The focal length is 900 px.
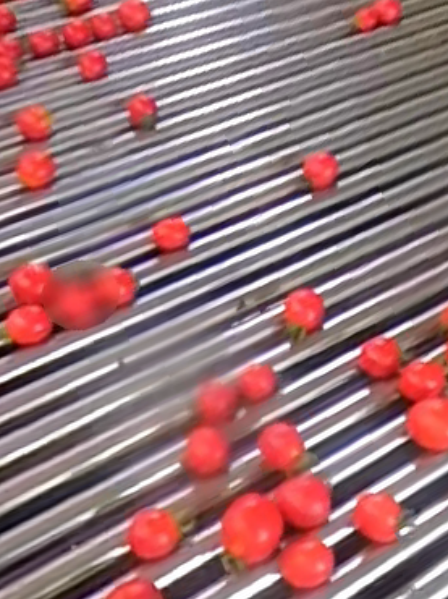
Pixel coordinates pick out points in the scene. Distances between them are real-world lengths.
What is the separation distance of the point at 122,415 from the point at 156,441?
0.03 m

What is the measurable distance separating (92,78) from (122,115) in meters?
0.07

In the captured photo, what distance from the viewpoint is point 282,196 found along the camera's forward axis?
74.2 cm

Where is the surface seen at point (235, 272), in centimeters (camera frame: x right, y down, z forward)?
(0.9, -2.0, 68.3)

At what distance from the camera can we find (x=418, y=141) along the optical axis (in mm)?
795

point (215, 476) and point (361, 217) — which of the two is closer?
point (215, 476)

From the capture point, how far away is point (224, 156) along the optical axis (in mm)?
781

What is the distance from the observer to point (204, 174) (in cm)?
76.2

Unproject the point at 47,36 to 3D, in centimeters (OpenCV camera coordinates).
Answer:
(-16.6, -24.9, 87.0)

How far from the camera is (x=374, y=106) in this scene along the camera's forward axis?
83.0 cm

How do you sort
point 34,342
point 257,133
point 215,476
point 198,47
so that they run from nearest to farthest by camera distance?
point 215,476 → point 34,342 → point 257,133 → point 198,47

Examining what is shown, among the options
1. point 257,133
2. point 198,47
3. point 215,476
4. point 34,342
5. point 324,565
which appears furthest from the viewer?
point 198,47

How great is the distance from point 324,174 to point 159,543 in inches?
14.12

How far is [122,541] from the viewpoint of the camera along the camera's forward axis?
528 millimetres

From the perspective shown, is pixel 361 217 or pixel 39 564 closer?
pixel 39 564

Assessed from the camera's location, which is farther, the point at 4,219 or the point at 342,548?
the point at 4,219

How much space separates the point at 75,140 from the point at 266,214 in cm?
17.6

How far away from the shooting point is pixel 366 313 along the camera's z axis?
2.139 feet

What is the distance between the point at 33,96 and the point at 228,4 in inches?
9.67

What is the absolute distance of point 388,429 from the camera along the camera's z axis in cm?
58.0

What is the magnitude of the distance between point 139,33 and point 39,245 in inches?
11.28

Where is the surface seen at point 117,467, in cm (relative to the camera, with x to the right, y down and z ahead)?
(-6.5, 10.4, 56.9)

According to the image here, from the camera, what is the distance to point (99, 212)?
0.73 m
